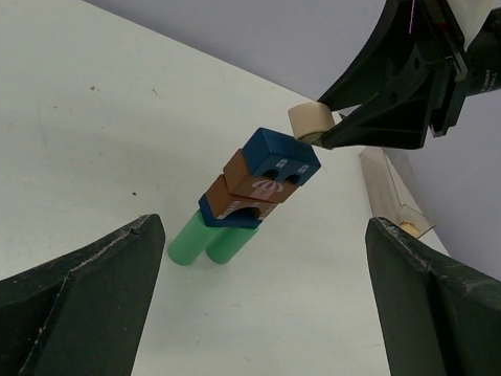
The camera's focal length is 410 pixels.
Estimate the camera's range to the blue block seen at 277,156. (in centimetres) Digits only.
32.5
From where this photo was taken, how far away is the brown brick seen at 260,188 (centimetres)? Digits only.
35.5
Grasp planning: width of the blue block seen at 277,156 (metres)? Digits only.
0.039
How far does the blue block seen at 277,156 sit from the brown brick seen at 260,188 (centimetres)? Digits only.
4.2
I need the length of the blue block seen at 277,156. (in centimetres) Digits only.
6.7
